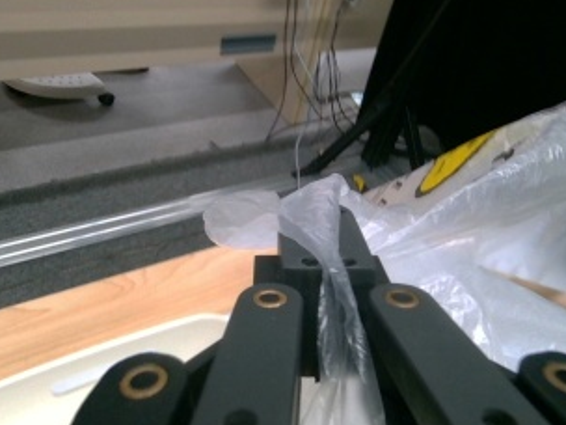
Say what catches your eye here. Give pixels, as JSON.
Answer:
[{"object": "film", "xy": [323, 230]}]

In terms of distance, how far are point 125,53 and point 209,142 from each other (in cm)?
45.5

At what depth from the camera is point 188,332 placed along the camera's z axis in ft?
0.952

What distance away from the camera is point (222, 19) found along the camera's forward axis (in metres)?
1.296

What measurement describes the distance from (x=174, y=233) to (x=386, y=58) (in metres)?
0.931

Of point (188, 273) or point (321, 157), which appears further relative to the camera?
point (321, 157)

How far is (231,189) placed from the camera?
1.403m

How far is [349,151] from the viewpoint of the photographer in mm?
1682

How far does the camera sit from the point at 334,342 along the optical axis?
80 mm

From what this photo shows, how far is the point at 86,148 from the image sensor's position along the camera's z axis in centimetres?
141.2

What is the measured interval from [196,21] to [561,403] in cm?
138.9

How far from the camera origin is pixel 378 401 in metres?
0.070

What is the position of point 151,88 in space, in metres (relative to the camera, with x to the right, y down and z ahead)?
(-0.576, -0.543, 1.748)

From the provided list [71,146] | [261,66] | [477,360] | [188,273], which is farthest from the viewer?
[261,66]

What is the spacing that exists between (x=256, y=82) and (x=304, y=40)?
45.8 cm

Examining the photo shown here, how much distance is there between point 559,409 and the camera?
5.2 centimetres

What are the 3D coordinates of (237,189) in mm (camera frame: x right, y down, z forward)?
(-160, -81, 1407)

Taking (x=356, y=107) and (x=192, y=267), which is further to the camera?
(x=356, y=107)
